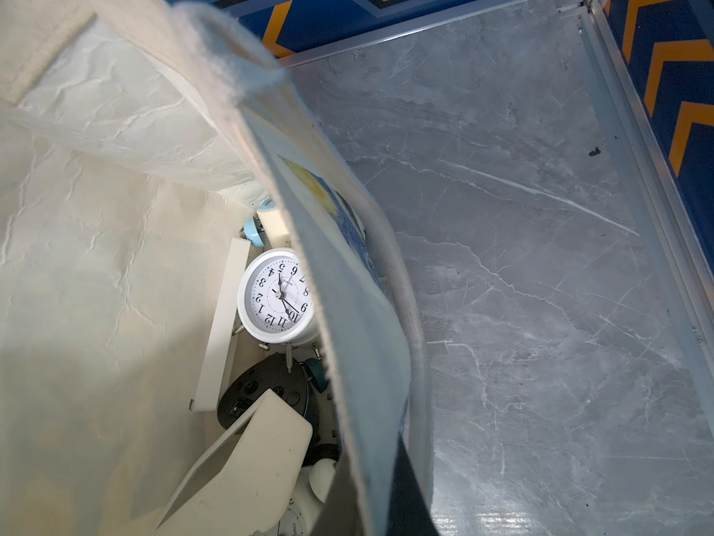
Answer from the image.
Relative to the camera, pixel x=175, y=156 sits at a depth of 10 inches.
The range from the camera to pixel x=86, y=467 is 9 inches.
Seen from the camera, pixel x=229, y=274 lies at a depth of 13 inches.
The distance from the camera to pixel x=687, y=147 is 13 inches.
